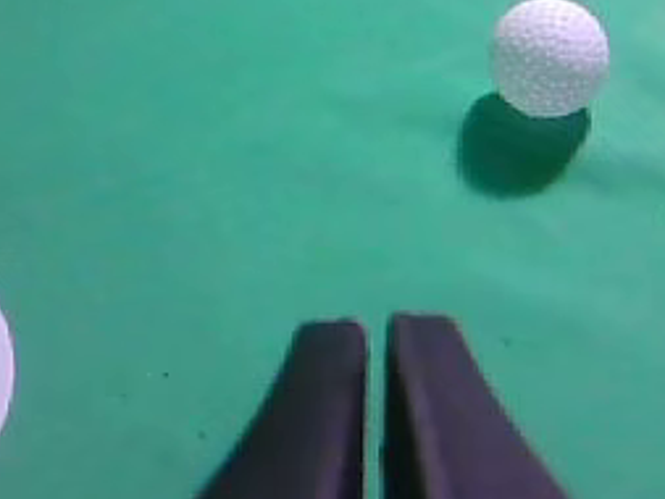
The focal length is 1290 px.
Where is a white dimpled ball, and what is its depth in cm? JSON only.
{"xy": [548, 40], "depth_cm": 41.8}
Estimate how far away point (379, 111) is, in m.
0.46
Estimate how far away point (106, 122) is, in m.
0.47
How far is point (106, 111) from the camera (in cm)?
47.0
